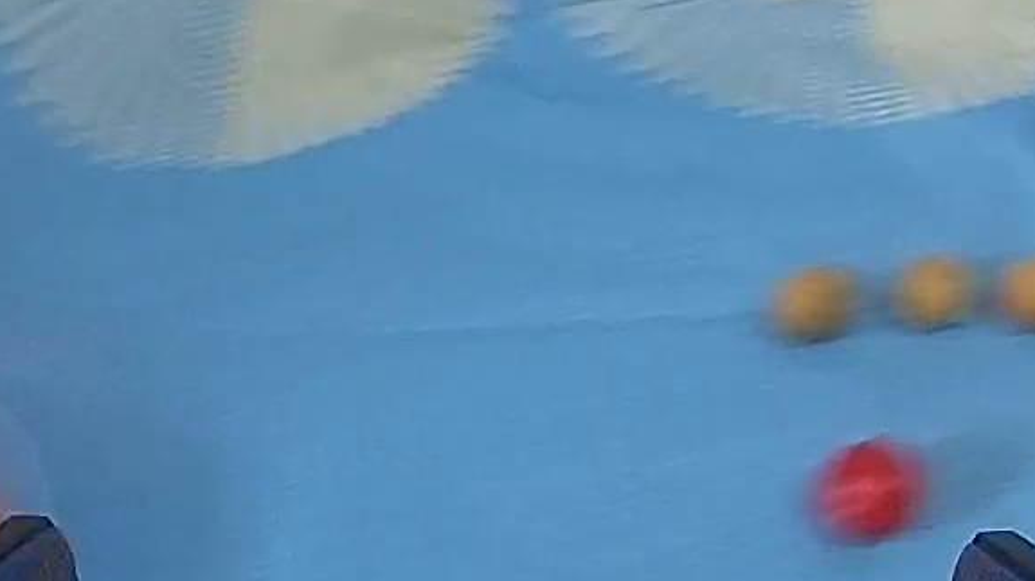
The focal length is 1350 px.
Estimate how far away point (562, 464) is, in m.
0.414
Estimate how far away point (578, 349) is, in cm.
45.7
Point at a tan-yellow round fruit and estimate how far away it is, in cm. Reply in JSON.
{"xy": [814, 306], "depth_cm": 44.4}
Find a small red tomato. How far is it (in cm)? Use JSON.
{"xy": [873, 486], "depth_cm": 37.2}
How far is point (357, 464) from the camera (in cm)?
41.9
